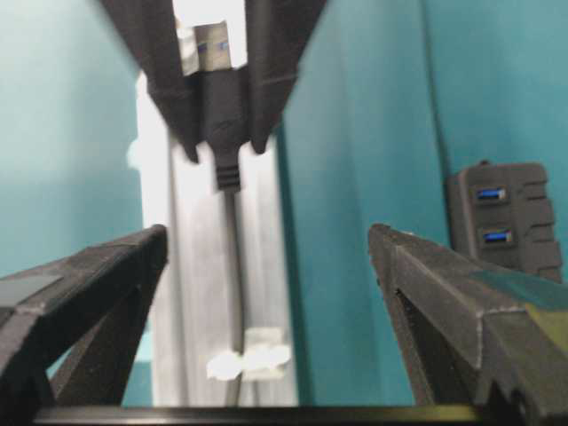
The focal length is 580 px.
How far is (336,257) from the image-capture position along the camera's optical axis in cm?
27.8

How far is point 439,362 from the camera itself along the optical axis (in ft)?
0.406

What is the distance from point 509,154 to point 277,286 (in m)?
0.144

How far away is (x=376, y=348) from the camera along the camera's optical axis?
0.895 ft

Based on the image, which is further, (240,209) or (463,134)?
(463,134)

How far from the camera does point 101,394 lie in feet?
0.391

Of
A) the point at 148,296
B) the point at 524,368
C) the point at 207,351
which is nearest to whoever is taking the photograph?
the point at 524,368

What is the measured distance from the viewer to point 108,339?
0.404 feet

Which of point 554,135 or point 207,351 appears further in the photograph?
point 554,135

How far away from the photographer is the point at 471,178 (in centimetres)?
27.7

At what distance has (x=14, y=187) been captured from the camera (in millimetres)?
271

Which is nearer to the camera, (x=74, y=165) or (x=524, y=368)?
(x=524, y=368)

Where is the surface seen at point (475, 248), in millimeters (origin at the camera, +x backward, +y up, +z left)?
(-271, -13, -92)

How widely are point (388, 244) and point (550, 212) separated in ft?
0.581

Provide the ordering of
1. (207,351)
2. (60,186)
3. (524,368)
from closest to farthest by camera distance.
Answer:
(524,368)
(207,351)
(60,186)

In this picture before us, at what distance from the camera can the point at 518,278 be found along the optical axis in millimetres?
99

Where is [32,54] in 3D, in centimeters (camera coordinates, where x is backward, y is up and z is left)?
(-28.4, 8.3, 12.3)

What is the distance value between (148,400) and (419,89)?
0.667ft

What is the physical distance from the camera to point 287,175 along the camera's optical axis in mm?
283

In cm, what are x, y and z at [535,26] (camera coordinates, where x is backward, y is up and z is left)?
(-31.6, 10.7, -14.0)

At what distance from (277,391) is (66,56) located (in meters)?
0.191

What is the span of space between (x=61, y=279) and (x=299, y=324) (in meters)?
0.183

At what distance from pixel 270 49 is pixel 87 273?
0.058 metres
